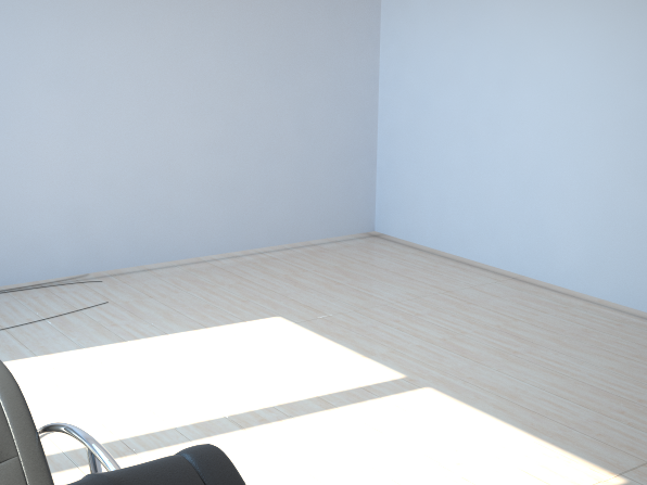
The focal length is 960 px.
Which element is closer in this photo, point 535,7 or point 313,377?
point 313,377

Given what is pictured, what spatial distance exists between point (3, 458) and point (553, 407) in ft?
8.91

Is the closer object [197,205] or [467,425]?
[467,425]

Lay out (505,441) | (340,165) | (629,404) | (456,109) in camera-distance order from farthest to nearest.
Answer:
(340,165) → (456,109) → (629,404) → (505,441)

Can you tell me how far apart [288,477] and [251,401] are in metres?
0.80

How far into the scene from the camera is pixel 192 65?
6.87m

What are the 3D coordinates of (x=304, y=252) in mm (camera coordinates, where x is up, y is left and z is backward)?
(-76, 149, -7584)

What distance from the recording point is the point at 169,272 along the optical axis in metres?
6.93

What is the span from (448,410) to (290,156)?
11.1ft

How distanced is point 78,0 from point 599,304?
13.0ft

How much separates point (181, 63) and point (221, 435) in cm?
336

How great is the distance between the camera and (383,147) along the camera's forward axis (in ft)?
26.0

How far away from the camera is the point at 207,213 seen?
7187mm

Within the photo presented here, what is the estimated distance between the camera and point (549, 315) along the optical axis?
19.9 feet

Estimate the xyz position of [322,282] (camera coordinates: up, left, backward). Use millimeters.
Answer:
(-280, 3, -6732)

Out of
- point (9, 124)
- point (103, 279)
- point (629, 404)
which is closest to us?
point (629, 404)

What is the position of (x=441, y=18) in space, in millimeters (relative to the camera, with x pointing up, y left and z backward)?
(1678, -884, -7195)

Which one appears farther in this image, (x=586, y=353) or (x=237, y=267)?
(x=237, y=267)

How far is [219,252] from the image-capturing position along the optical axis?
24.0 ft

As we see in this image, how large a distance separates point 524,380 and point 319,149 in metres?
3.24

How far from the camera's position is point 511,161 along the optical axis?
6.79 meters

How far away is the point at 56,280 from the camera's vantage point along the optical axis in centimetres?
660

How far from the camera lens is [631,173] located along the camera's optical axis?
19.6ft
